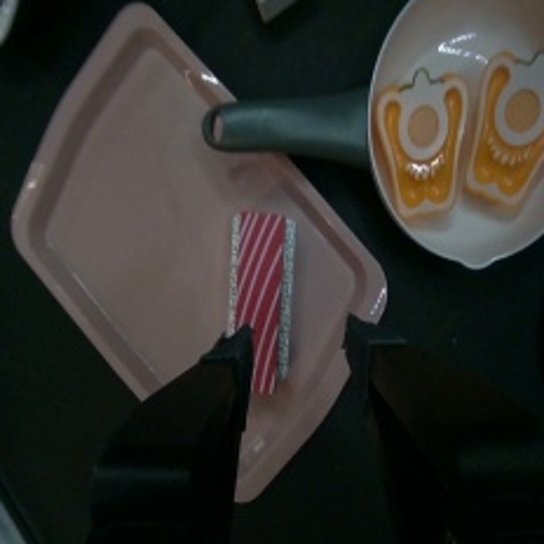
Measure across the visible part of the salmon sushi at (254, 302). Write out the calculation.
Actual span: about 3.6 cm
Edges: (231, 301), (292, 304)
Span in pixels = sqrt((292 - 231)^2 + (304 - 301)^2) = 61 px
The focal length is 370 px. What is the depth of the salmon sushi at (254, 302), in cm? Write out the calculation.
Distance = focal length * actual span / span in pixels = 370 * 3.6 / 61 = 21.8 cm
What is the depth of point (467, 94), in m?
0.194
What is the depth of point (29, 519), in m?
0.275
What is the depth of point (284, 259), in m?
0.215
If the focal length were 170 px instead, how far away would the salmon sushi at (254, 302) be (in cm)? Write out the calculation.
Distance = focal length * actual span / span in pixels = 170 * 3.6 / 61 = 10.0 cm
